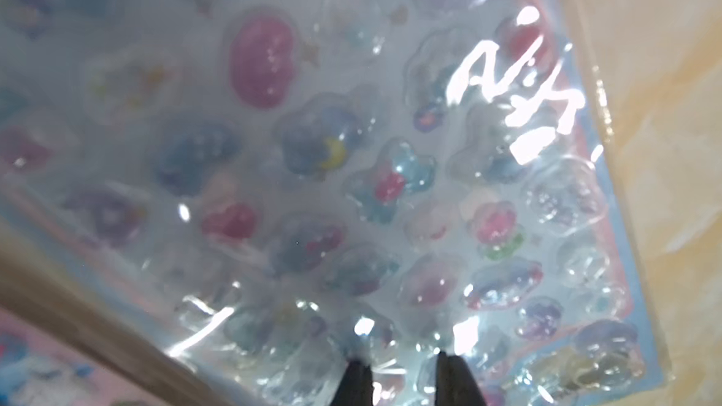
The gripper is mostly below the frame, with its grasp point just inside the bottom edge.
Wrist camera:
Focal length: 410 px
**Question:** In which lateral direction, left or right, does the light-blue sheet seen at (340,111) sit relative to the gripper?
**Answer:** Left

